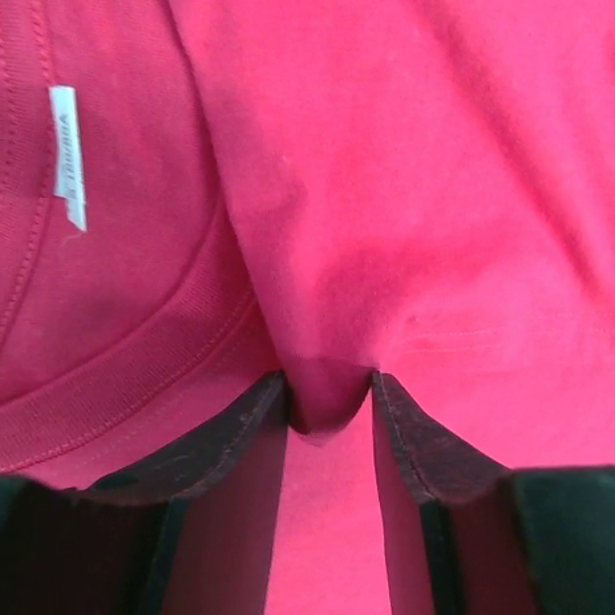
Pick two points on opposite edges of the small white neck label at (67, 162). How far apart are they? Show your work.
Physical size: about 3.0 cm
Endpoints: (61, 87), (72, 222)
Size in pixels = sqrt((72 - 61)^2 + (222 - 87)^2) = 135 px
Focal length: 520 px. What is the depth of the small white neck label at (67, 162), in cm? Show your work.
Distance from the camera = focal length * physical size / size in pixels = 520 * 3.0 / 135 = 11.6 cm
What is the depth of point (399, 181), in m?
0.159
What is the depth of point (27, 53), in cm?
11.3
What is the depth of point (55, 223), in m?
0.125
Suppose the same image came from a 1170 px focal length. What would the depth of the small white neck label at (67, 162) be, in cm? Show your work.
Distance from the camera = focal length * physical size / size in pixels = 1170 * 3.0 / 135 = 26.0 cm
